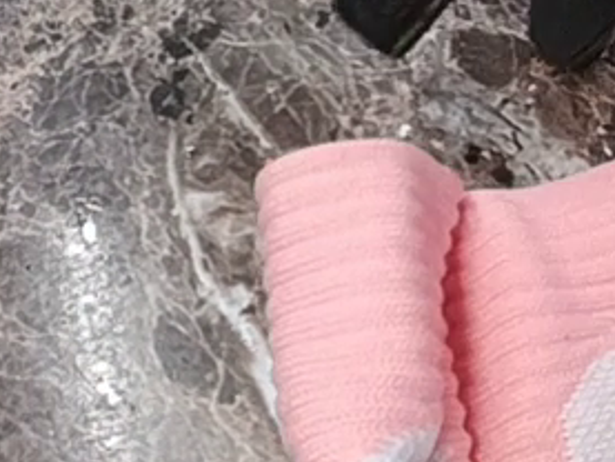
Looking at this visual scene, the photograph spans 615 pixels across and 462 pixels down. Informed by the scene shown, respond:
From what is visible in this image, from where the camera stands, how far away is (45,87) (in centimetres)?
16.0

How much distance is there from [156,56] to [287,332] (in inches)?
3.30

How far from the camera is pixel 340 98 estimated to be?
0.495ft

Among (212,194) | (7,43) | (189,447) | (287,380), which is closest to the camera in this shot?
(287,380)

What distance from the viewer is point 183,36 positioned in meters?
0.163

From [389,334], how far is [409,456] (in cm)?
1.6

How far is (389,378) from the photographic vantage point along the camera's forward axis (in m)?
0.094

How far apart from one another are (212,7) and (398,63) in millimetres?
46

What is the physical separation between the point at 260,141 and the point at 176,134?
0.69 inches

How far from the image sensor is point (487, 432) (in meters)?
0.107

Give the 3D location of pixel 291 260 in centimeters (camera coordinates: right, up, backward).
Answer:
(-0.2, -0.4, -10.6)

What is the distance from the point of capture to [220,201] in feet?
0.467

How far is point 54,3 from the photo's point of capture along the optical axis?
17.3cm

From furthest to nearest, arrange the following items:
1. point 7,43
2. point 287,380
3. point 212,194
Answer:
point 7,43
point 212,194
point 287,380

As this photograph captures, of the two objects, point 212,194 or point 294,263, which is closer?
point 294,263

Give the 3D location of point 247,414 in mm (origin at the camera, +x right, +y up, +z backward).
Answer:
(-10, -30, -123)

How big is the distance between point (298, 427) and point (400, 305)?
0.021 meters

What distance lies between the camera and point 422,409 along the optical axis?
0.094m

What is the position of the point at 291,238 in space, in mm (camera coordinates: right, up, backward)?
(-2, -1, -107)

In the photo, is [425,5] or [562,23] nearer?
[425,5]

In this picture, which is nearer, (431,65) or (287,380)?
(287,380)

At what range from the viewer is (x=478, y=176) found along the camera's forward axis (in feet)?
0.456
